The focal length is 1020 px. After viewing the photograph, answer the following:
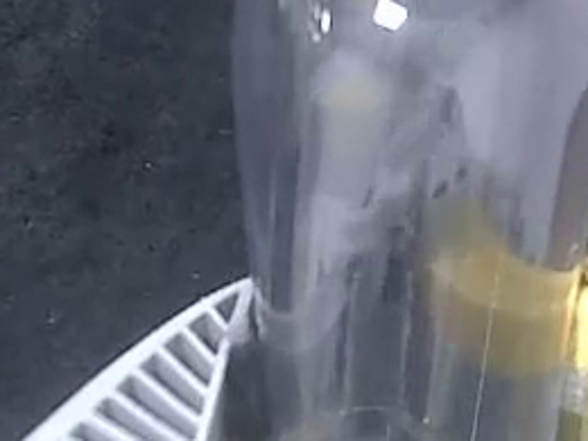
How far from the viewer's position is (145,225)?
0.201m

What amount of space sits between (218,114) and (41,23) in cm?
4.1

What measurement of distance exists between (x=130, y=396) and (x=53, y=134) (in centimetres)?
10.9

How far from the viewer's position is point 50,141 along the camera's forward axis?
0.680 feet

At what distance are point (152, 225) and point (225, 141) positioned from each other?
2.4 cm

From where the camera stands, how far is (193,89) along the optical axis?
21.7 centimetres

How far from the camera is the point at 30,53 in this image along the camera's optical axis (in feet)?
0.711

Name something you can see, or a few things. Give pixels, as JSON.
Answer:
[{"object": "clear bottle", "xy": [421, 141]}]

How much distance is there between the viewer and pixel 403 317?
10.8 cm

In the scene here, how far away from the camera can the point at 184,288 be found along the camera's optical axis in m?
0.195

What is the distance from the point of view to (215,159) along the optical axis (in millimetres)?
209

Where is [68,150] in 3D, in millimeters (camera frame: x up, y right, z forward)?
(14, -43, 207)

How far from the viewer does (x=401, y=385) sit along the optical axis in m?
0.111

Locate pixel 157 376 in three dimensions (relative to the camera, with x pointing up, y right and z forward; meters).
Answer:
(-0.017, -0.014, 0.113)
